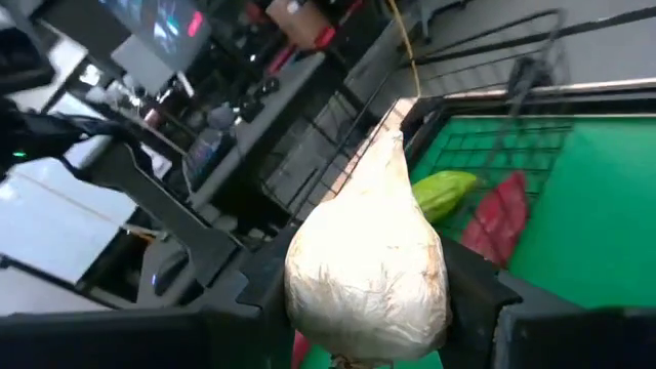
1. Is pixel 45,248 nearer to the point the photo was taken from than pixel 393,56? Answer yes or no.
Yes.
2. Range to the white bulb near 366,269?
7.8 centimetres.
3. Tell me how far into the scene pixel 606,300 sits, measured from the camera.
24.1 centimetres.
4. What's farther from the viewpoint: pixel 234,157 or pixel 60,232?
Pixel 60,232.
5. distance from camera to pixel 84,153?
42.5 centimetres.
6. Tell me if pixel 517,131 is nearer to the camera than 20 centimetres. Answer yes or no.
No.
